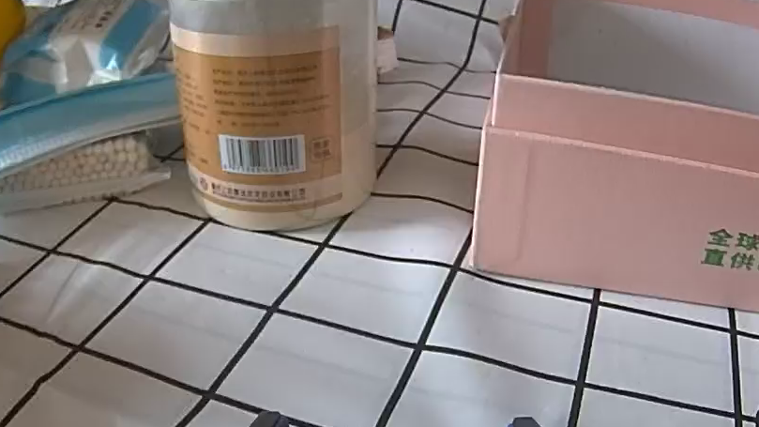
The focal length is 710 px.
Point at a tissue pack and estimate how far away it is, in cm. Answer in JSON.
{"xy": [83, 42], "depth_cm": 32.7}
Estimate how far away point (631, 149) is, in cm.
19.6
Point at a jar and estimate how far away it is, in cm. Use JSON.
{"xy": [271, 70], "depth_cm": 22.2}
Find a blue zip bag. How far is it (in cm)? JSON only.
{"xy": [7, 151], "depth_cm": 24.6}
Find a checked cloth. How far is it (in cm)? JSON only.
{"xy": [299, 324], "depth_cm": 21.0}
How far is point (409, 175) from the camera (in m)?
0.283
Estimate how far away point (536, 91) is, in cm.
19.6
